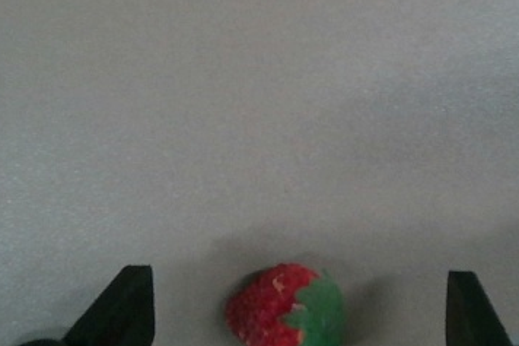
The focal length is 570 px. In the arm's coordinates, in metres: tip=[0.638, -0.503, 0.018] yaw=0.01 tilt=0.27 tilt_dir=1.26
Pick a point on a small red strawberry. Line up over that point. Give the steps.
Small red strawberry: pixel (285, 318)
Spot straight below the gripper: (300, 306)
Gap right in the image ≈ -0.005 m
Gap up in the image ≈ -0.003 m
Image right, in the arm's axes = (cos(yaw), sin(yaw)) = (cos(0.01), sin(0.01)) = (1.000, 0.010)
Image up, in the arm's axes = (-sin(yaw), cos(yaw)) = (-0.010, 1.000)
Move = gap right · image right + gap up · image up = -0.005 · (1.000, 0.010) + (-0.003) · (-0.010, 1.000) = (-0.005, -0.003) m
New position = tip + move = (0.638, -0.503) + (-0.005, -0.003) = (0.633, -0.506) m
Distance to move = √((-0.005)² + (-0.003)²) = 0.006 m
Lined up already (within 0.02 m)? 0.006 < 0.02, so yes
